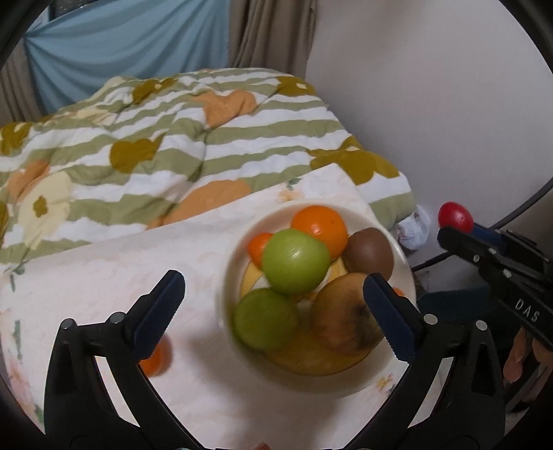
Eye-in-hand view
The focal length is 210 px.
The distance from the camera to the brown kiwi near x=368, y=252 is 190 mm.
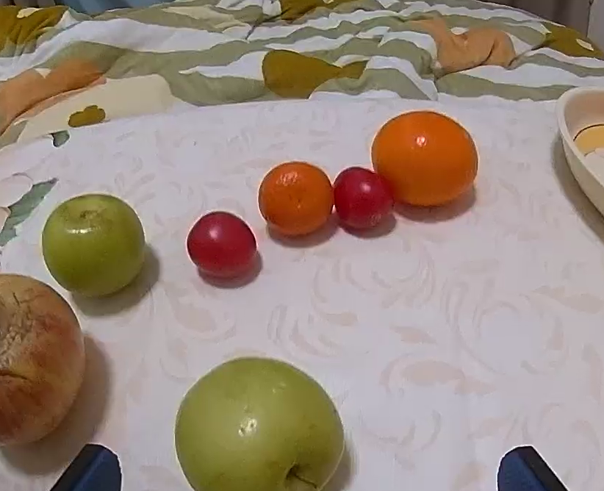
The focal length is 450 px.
The distance from the camera to the smooth green apple near x=259, y=436 is 119 mm.
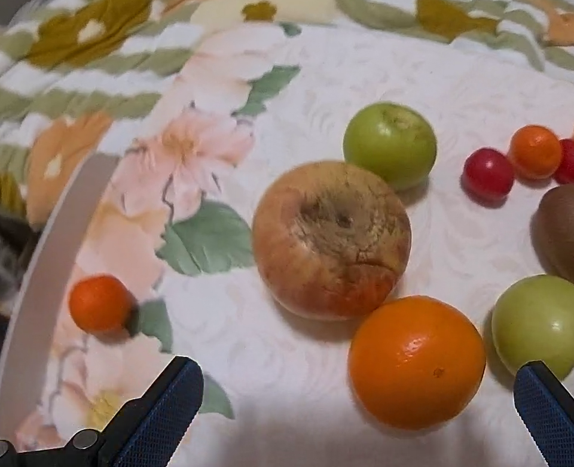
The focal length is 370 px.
The distance from the camera to the wrinkled apple near x=332, y=240 is 139 mm.
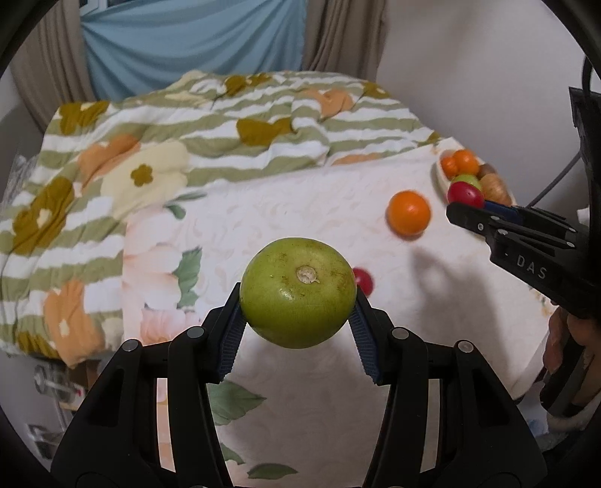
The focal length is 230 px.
The distance from the camera to the green fruit near x=298, y=293 is 83 mm.
